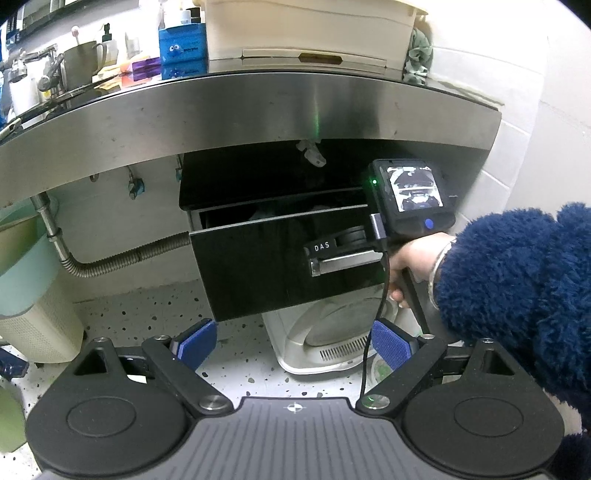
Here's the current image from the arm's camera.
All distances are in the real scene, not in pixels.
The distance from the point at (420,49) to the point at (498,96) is 19.3 cm.
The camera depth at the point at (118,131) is 19.0 cm.
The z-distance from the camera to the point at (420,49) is 38.5 cm.
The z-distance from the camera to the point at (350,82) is 22.9 cm.
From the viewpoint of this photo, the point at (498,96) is 29.4 cm away.
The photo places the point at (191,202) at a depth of 35.0 cm.
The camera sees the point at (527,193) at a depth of 30.0 cm.
